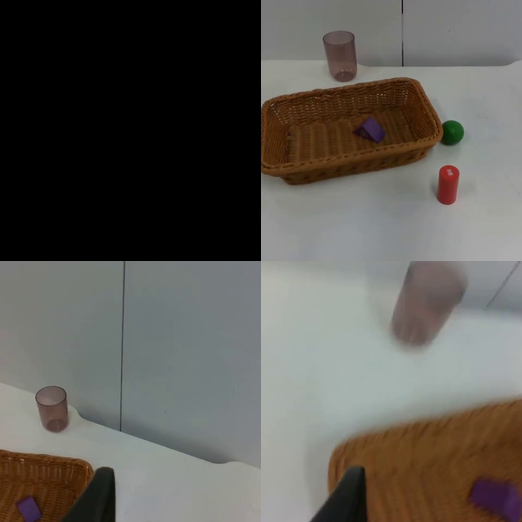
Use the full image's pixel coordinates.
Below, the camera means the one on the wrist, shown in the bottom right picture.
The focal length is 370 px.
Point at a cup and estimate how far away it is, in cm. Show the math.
Pixel: (426, 301)
Edges: (400, 291), (451, 311)
Apparent span = sqrt((451 - 400)^2 + (311 - 291)^2) = 55 px
Actual span: about 6.9 cm
Distance = focal length * actual span / apparent span = 370 * 6.9 / 55 = 46.4 cm
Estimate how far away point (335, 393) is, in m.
0.461
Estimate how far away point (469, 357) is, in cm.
53.7
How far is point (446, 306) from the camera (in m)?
0.438
